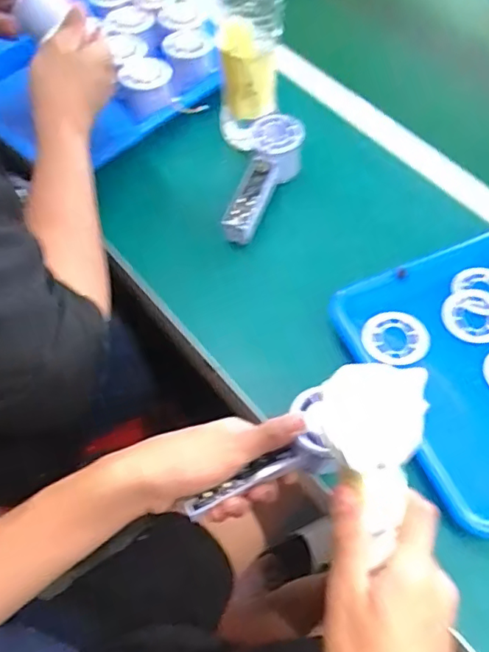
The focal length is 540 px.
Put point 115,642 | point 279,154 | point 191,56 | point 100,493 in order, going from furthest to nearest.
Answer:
1. point 191,56
2. point 279,154
3. point 115,642
4. point 100,493

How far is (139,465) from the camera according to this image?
0.383 meters

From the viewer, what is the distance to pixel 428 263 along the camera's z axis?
542 mm

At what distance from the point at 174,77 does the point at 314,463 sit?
0.486 meters

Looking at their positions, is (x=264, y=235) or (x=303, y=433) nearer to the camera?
(x=303, y=433)

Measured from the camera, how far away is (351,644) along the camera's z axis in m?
0.279

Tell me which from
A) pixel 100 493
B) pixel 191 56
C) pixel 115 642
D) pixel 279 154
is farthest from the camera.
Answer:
pixel 191 56

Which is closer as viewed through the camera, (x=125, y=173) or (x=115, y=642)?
(x=115, y=642)

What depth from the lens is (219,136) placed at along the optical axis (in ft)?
2.137

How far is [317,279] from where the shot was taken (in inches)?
23.42

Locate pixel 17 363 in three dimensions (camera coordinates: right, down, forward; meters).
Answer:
(-0.156, 0.026, 0.381)

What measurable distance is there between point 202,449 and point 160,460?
3.1 cm

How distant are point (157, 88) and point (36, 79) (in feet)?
0.557

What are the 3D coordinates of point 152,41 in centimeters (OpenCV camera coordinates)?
(-11.2, -34.9, 67.8)

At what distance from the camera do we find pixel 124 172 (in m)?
0.641

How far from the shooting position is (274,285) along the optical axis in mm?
588

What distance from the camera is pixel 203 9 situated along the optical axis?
683 mm

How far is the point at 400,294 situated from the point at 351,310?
0.167 ft

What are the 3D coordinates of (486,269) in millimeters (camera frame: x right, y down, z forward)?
(251, -58, 549)

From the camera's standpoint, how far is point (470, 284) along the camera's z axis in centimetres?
54.2

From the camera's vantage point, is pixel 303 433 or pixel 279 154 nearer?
pixel 303 433

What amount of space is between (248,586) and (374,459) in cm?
76.6

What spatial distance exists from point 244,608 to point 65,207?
589 millimetres
